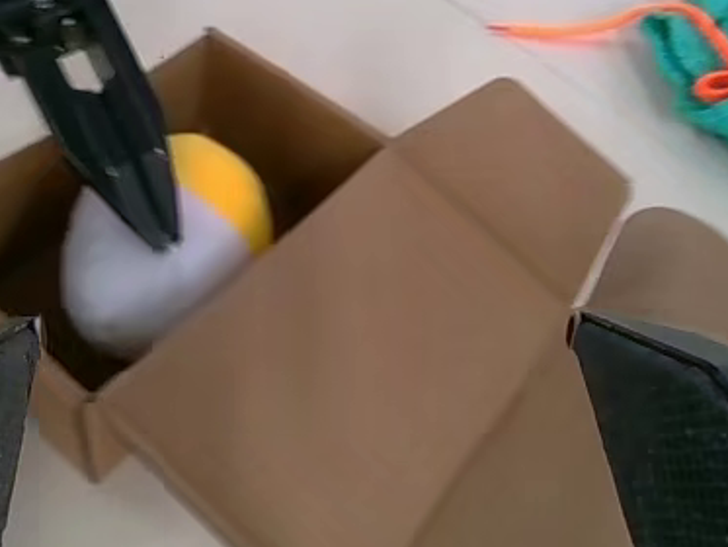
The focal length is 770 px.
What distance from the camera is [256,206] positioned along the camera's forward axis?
0.811ft

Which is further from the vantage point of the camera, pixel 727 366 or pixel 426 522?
pixel 426 522

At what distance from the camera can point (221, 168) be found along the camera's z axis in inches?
9.57

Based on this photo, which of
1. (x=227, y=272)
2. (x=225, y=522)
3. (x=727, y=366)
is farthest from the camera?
(x=227, y=272)

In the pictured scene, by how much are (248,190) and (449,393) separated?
91mm

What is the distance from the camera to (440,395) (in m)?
0.213

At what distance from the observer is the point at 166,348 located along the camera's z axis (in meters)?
0.194

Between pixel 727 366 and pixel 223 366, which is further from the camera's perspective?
pixel 223 366

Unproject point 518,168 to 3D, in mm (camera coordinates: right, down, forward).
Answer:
(51, -35, 265)

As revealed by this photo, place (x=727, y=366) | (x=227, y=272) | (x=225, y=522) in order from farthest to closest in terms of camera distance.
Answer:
(x=227, y=272) > (x=225, y=522) > (x=727, y=366)

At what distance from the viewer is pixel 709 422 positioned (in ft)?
0.248

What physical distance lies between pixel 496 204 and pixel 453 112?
35 mm

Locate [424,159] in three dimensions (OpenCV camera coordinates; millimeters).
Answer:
(20, -38, 258)

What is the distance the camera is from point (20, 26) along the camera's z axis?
194mm

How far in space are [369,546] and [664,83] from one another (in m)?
0.341

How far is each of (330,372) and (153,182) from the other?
72 mm

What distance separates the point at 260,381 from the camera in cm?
19.7

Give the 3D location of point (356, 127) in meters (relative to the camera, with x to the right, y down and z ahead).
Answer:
(-0.003, -0.051, 0.269)

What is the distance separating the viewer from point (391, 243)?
0.779 feet

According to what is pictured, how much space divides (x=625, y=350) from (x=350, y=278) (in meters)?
0.136

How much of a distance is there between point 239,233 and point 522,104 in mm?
110

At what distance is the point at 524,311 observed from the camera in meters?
0.243
